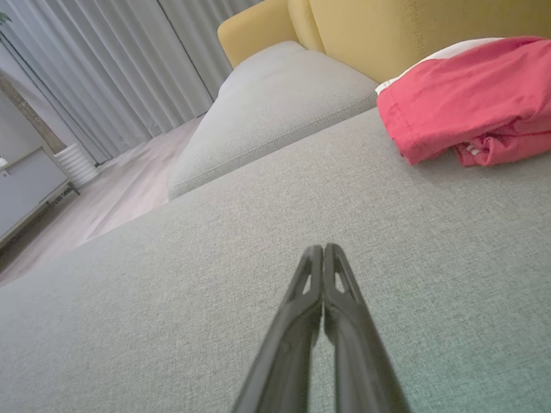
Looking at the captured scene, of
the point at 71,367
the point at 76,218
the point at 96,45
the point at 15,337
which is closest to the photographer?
the point at 71,367

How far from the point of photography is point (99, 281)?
13.87 inches

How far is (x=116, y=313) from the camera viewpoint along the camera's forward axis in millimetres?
285

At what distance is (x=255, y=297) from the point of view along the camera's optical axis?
0.221 meters

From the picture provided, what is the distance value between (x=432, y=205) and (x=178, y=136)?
339.8 centimetres

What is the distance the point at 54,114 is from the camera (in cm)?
374.1

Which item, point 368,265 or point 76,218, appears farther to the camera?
point 76,218

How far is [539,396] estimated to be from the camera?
109 millimetres

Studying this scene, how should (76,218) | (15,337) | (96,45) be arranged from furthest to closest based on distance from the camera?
(96,45) → (76,218) → (15,337)

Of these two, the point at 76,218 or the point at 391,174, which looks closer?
the point at 391,174

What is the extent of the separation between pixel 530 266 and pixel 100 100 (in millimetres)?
4388

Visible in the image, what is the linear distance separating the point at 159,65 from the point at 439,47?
12.284 feet

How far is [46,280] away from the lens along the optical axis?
0.448 m

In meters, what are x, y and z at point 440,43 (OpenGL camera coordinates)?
(0.290, 0.290, -0.521)

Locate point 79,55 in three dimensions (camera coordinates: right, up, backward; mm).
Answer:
(-2025, 1566, -3550)

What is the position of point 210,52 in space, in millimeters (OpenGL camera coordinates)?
(-707, 1706, -3655)

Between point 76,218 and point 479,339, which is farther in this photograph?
point 76,218

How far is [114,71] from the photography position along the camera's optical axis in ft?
12.067

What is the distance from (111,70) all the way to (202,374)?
4176 mm

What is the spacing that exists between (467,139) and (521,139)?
35 millimetres

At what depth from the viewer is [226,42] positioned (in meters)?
2.846

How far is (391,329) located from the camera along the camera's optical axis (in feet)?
0.521

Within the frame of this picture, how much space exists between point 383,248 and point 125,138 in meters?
4.367
